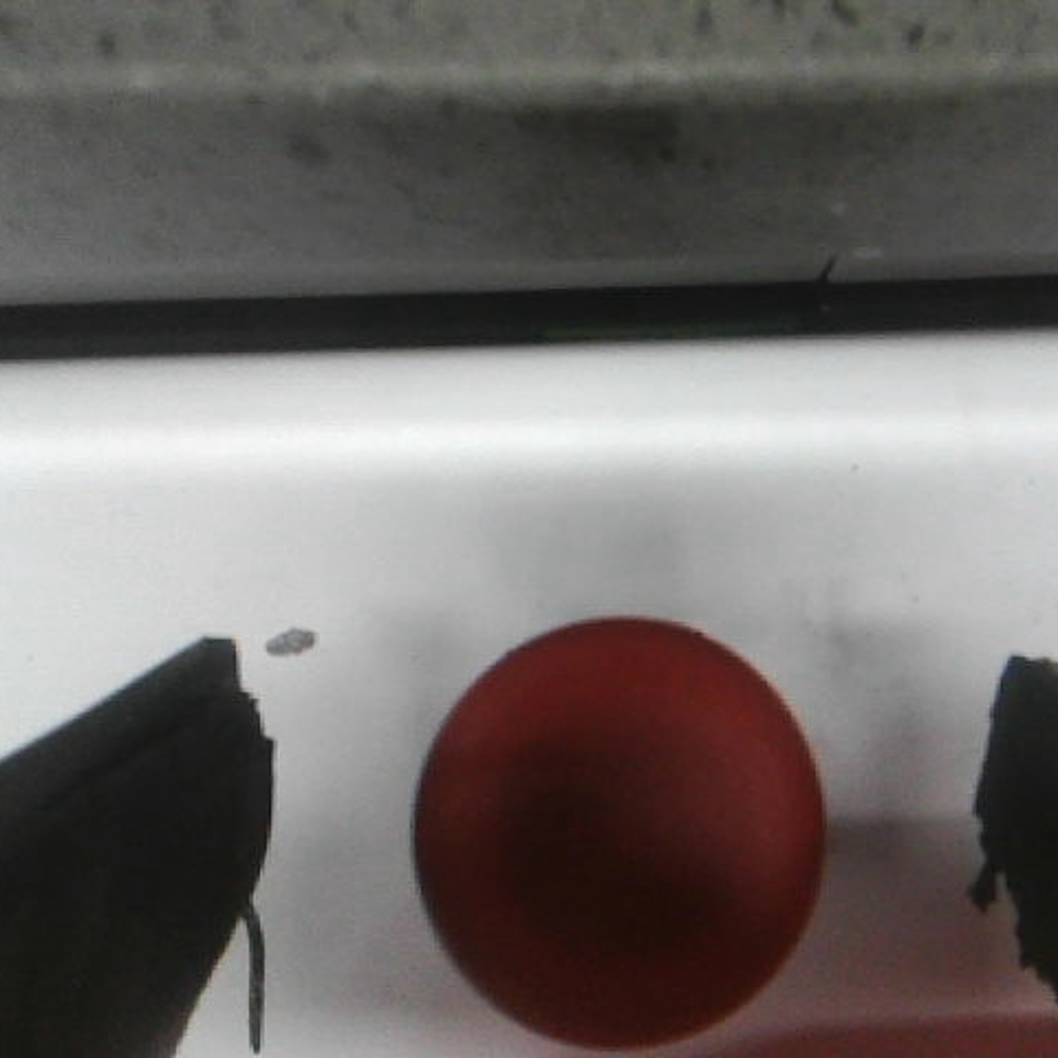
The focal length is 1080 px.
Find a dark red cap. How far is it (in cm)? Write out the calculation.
Pixel: (618, 827)
Edge pixels: (413, 834), (825, 834)
Size in pixels = 825 - 413 = 412 px
Physical size ≈ 4.4 cm
Depth = focal length · physical size / size in pixels = 1080 · 4.4 / 412 = 11.5 cm
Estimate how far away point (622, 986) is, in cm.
10.8
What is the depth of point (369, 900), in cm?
17.2
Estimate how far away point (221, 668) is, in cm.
9.6
